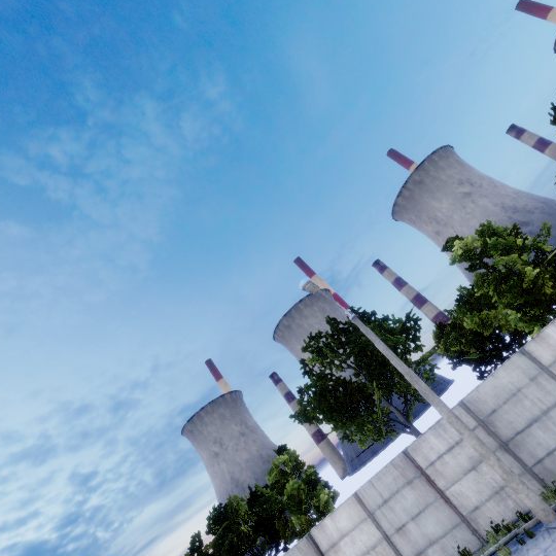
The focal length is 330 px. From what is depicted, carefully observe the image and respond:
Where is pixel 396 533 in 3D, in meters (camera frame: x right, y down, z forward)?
(4.66, 9.93, 12.45)

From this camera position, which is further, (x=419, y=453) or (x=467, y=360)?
(x=467, y=360)

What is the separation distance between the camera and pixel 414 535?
12.1 meters

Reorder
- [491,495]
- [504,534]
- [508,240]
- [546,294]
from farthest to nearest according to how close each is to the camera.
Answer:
1. [508,240]
2. [546,294]
3. [491,495]
4. [504,534]

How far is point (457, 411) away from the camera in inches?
476

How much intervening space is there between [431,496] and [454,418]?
3653 mm

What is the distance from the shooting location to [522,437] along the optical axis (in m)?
11.0

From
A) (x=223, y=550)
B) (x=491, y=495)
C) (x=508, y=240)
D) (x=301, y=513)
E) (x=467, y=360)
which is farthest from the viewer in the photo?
(x=301, y=513)

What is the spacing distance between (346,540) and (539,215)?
276ft

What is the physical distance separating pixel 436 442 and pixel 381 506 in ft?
11.4

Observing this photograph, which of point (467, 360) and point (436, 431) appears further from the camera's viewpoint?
point (467, 360)

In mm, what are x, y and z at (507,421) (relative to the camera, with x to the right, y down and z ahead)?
(8174, 5098, 11318)

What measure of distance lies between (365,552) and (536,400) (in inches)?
351

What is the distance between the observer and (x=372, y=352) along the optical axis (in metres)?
18.6

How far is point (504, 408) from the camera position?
37.5ft

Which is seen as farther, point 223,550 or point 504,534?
point 223,550

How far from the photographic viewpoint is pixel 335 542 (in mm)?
13518

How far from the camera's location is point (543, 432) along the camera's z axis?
10.8 m

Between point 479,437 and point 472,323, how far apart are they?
5.30m

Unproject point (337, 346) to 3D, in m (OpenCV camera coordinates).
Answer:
(3.50, 3.97, 18.88)

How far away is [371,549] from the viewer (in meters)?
12.8

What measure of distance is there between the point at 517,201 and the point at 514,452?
3319 inches

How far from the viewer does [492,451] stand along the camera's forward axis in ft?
34.0
